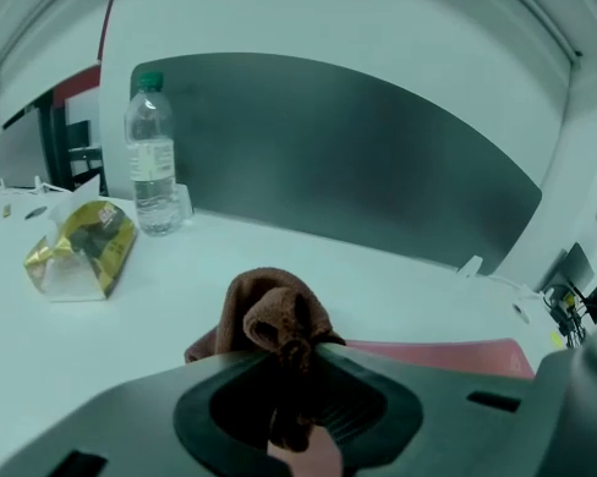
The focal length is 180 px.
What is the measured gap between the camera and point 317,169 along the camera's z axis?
0.837 feet

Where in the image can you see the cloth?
[272,311]

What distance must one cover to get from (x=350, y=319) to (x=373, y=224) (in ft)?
0.554

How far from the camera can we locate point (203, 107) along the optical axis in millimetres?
211

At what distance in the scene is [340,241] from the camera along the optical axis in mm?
319

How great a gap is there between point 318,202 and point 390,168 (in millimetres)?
117

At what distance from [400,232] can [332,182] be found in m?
0.150

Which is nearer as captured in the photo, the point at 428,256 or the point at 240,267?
the point at 240,267

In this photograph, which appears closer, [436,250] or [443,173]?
[443,173]

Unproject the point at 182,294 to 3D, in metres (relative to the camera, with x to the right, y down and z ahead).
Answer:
(-0.123, 0.057, 0.171)

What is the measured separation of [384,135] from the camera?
8.74 inches

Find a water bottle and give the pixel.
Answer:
(151, 155)

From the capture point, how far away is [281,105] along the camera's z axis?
0.212m

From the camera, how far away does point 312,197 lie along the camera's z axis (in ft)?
0.913

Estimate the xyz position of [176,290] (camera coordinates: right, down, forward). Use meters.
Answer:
(-0.132, 0.054, 0.173)

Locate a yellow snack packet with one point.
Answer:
(86, 253)

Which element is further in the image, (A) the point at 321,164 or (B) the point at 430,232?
(B) the point at 430,232

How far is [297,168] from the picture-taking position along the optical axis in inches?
10.05

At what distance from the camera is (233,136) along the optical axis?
0.767 feet

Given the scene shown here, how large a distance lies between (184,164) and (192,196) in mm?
54
